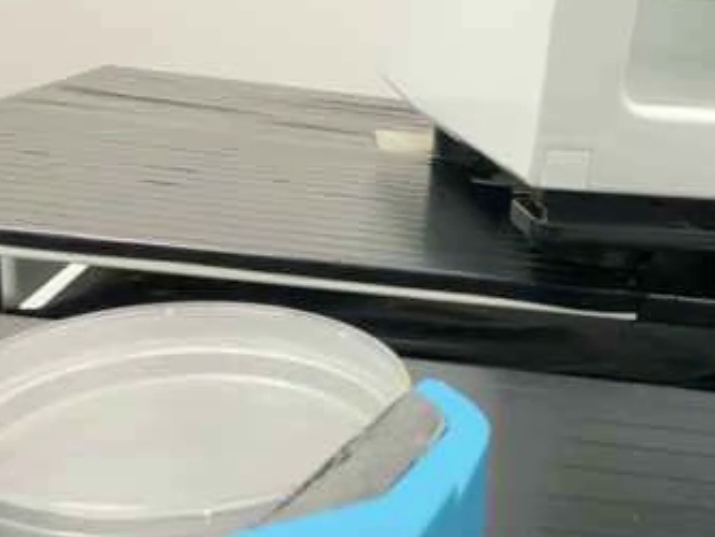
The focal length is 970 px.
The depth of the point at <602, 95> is 31 cm.
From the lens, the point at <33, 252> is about 37 cm away.
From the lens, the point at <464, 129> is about 39 cm away.
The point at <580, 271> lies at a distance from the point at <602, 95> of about 7 cm.
